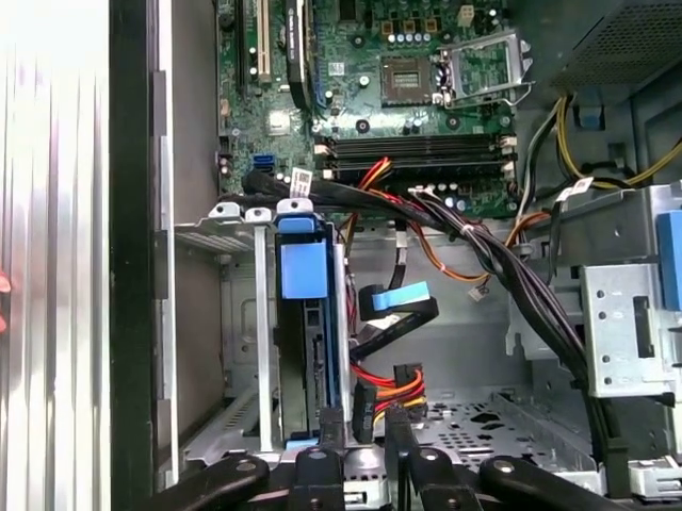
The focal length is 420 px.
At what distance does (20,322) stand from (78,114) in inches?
7.40

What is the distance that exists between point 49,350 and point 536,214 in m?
0.415

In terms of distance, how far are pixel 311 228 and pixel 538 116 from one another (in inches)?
10.42

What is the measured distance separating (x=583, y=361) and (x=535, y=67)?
0.223 metres

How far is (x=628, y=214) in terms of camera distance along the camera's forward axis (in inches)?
8.47

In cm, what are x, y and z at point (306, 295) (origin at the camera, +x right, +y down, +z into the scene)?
(-1.5, 1.7, 20.2)

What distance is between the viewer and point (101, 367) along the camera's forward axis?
1.166ft

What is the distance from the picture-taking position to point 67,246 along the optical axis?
36.3 centimetres

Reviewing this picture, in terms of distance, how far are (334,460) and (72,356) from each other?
13.27 inches

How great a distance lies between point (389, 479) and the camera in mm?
131

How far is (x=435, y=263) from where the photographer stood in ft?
1.091

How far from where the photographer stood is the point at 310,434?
198 millimetres

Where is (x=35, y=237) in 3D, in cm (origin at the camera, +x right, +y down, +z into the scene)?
(-26.4, -1.9, 36.4)

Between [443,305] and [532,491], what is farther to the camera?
[443,305]

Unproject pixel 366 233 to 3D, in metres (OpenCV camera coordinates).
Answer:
(0.023, -0.022, 0.354)

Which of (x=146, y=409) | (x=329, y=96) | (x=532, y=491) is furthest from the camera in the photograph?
(x=329, y=96)

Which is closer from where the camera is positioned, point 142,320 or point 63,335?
point 142,320

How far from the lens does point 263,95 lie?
352mm

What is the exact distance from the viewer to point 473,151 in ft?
1.120

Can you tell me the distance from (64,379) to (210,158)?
22.7 centimetres

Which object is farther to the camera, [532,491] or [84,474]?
[84,474]

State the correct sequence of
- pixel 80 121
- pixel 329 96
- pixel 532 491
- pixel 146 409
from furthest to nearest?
pixel 80 121
pixel 329 96
pixel 146 409
pixel 532 491

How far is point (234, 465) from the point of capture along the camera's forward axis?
10.8cm
